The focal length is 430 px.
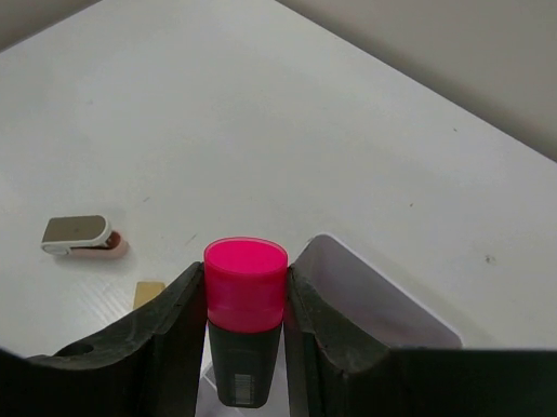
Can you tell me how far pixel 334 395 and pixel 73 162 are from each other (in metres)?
0.45

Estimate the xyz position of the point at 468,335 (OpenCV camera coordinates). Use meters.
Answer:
(0.153, 0.102, 0.342)

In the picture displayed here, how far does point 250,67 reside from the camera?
504mm

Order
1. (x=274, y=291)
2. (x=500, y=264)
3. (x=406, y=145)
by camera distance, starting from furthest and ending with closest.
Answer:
(x=406, y=145) > (x=500, y=264) > (x=274, y=291)

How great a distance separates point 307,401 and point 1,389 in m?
0.02

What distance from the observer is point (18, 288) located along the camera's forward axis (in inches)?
13.86

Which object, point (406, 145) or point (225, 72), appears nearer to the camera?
point (406, 145)

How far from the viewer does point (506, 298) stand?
360mm

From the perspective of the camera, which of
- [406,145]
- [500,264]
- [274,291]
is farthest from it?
[406,145]

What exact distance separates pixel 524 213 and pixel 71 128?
1.524ft

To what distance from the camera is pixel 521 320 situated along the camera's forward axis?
35.0cm

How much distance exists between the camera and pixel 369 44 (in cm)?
52.6

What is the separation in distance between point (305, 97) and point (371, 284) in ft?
0.97

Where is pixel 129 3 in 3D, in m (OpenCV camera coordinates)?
(-0.201, -0.276, 0.568)

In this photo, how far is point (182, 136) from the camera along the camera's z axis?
0.45 meters

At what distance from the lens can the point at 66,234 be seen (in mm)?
342

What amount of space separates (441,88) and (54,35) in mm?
481

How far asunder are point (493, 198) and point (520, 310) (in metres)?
0.11

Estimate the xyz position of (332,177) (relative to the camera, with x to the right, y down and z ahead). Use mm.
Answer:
(53, -30, 422)

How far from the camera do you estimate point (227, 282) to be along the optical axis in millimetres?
122

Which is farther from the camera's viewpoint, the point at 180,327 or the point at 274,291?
the point at 274,291

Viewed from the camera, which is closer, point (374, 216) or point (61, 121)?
point (374, 216)

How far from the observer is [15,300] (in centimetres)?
34.6
